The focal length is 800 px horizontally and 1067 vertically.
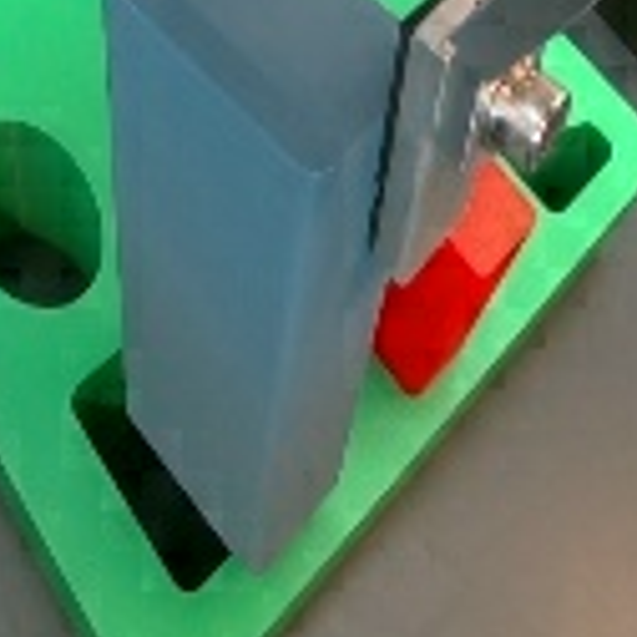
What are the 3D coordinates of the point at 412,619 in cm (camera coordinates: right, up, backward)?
(2.9, -7.2, -25.9)

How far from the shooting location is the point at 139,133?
13.6cm

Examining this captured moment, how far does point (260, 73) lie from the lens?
0.388ft

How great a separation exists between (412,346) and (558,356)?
110mm

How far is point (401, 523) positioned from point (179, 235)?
0.153m

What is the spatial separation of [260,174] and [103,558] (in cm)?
11.0

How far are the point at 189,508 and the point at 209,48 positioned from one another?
15.7cm

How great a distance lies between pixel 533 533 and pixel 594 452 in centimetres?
3.7

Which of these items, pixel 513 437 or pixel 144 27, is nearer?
pixel 144 27

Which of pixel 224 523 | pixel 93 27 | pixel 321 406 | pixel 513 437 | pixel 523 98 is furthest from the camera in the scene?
pixel 513 437

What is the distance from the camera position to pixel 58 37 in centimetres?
25.3

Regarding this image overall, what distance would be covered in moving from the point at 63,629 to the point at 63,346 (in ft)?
0.221

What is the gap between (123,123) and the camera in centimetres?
13.8

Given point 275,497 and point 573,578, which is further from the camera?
point 573,578

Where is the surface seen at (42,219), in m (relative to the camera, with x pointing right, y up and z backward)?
(-0.097, 0.026, -0.270)

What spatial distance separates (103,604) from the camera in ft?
0.632

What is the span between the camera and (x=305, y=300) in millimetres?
129

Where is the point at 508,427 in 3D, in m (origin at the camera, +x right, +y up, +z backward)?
(0.067, -0.029, -0.293)

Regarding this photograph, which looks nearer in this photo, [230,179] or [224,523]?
[230,179]

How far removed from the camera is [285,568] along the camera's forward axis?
0.206 m

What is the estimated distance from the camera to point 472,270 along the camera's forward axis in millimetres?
191

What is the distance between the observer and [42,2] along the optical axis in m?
0.257

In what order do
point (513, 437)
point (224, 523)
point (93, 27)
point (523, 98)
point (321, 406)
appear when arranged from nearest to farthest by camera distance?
point (523, 98)
point (321, 406)
point (224, 523)
point (93, 27)
point (513, 437)
